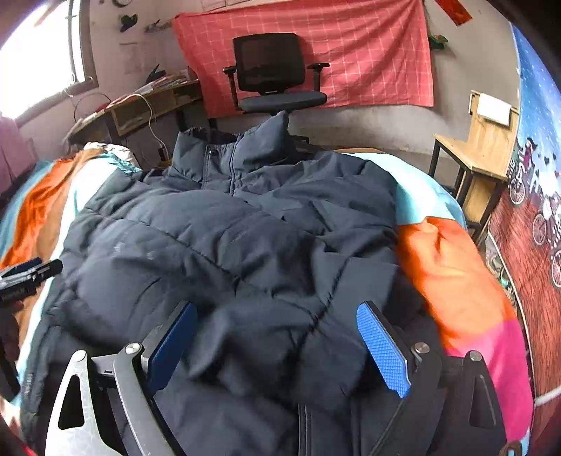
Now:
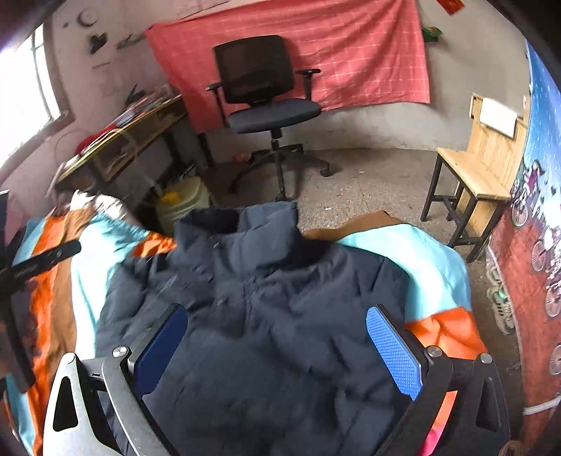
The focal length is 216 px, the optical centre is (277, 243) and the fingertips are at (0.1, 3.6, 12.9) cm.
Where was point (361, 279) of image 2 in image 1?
[344, 168]
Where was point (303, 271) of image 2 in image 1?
[288, 165]
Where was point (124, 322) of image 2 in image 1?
[108, 197]
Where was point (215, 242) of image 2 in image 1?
[209, 150]
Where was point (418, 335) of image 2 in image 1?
[413, 234]
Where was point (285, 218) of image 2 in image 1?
[276, 120]
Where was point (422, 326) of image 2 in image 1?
[417, 227]
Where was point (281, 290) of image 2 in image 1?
[264, 182]
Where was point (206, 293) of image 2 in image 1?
[191, 189]
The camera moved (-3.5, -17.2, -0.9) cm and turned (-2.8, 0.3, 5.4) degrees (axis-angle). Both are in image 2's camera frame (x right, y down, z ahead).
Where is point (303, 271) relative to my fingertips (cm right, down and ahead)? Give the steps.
Same point in image 1: (288, 165)
Lens distortion: small
Without the rotation = (288, 165) rotated by (2.8, -0.3, -5.4) degrees = (279, 152)
Shift in y = 152 - 271 = -119 px
Pixels from centre = 152 - 243 = -91 px
Depth = (focal length * move down - pixels from centre * move ahead) / shift = (216 * (-17.2) - (-91) * (-0.9)) / (-119) = (-3715.2 - 81.9) / (-119) = -3797.1 / (-119) = 31.9 cm
Right of the camera = (x - centre x) * depth / focal length = (303 - 277) * 31.9 / 216 = 3.8 cm
Down from the camera = (y - centre y) * depth / focal length = (271 - 243) * 31.9 / 216 = 4.1 cm
Offset = (right, down, depth) - fingertips = (3.8, 4.1, 31.9) - (0.1, 3.6, 12.9) = (3.7, 0.5, 19.0) cm
Between the fingers? no
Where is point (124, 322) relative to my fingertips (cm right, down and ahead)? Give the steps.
Same point in image 1: (108, 197)
Lens distortion: too large to triangulate
Depth by eye ~ 24.6 cm
Right of the camera ~ -22.8 cm
Down from the camera ~ 11.8 cm
Offset = (right, down, depth) - fingertips = (-22.8, 11.8, 24.6) - (0.1, 3.6, 12.9) = (-22.9, 8.2, 11.7) cm
Between the fingers? no
